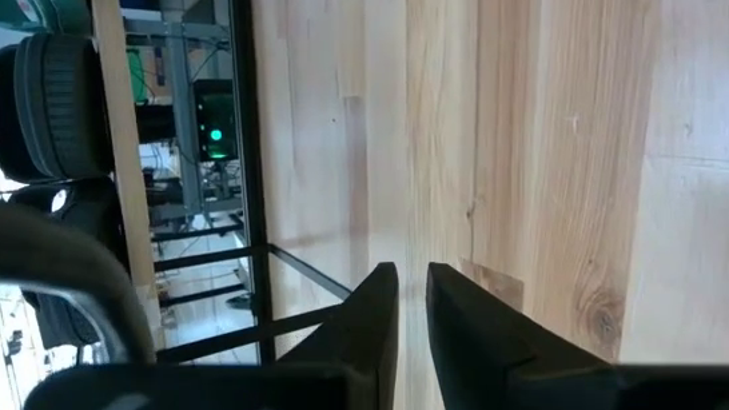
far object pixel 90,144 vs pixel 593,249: pixel 90,144
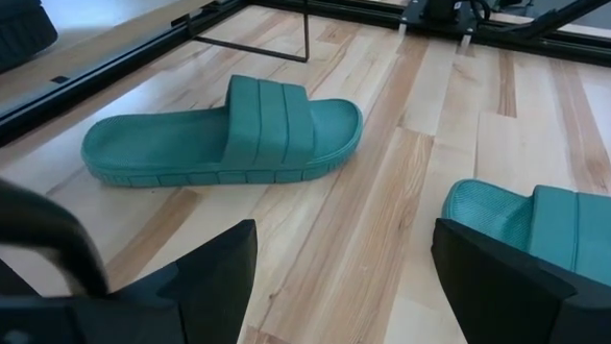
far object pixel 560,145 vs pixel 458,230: pixel 560,145
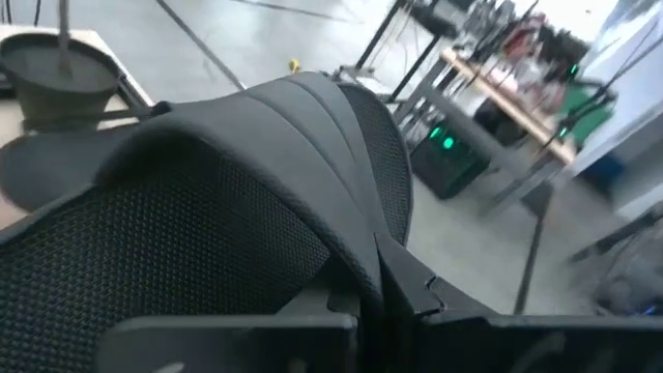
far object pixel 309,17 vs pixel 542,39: pixel 309,17
